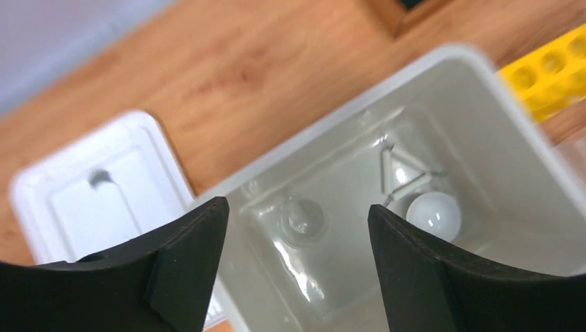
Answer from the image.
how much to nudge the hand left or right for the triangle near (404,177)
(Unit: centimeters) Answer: Close to 13.0 cm to the right.
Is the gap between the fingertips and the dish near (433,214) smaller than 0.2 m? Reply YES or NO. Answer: NO.
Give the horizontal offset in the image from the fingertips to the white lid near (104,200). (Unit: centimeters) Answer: Close to 25.8 cm to the left.
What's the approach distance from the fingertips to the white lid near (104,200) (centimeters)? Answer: The white lid near (104,200): 13.3 cm.
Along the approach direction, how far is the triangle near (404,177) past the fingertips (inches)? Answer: Still 5.9 in.
